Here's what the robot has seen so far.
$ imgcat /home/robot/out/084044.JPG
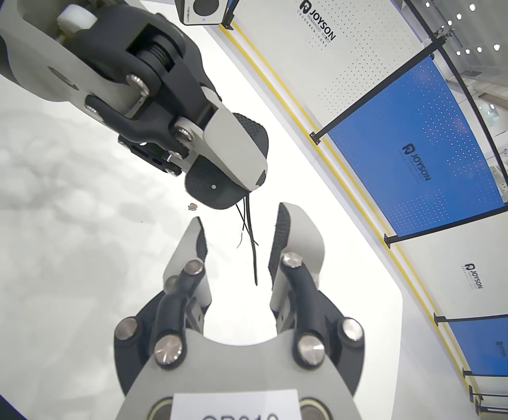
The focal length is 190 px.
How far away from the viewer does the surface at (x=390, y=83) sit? 4.3 feet.
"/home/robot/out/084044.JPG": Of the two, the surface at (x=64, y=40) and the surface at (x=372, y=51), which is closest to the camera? The surface at (x=64, y=40).
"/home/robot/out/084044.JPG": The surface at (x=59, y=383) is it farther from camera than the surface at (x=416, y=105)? No.
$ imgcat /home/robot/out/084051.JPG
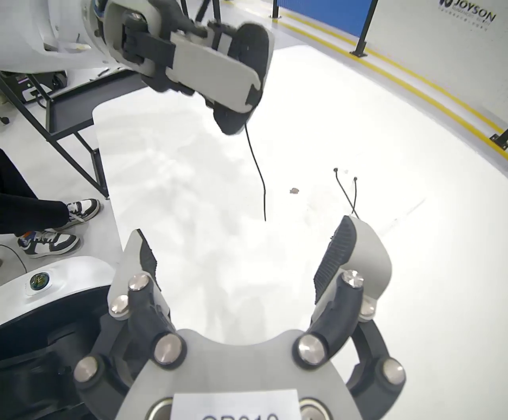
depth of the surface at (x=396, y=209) 0.9 feet.
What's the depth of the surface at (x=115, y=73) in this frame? 2.7 feet.
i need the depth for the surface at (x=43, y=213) 2.2 feet.
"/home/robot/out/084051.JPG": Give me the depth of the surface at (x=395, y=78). 4.5 feet.
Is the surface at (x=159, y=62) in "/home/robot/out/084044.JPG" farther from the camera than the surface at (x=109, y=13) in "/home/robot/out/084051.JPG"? No.
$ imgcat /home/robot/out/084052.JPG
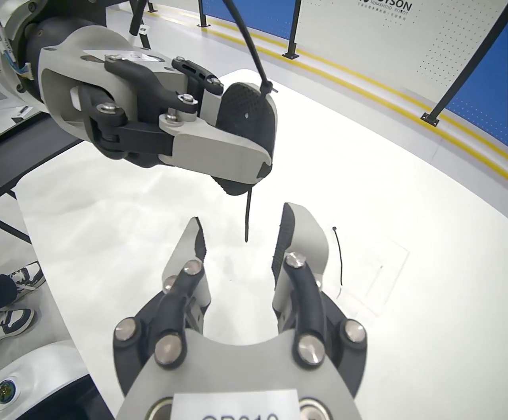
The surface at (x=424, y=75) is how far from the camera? 3.8 feet.
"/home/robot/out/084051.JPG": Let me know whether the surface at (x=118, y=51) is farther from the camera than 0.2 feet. Yes.
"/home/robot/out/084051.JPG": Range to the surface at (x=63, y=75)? 4.4 feet.
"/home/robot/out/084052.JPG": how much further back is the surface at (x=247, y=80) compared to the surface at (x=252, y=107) 1.2 feet.
